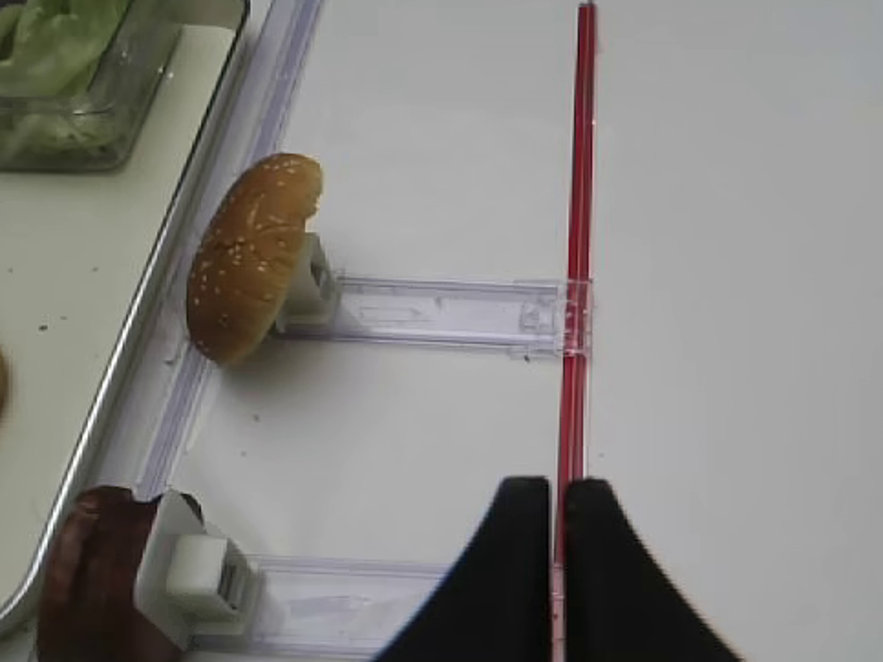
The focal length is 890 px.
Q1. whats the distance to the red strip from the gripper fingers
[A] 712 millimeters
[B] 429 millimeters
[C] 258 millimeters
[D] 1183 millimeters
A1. [C]

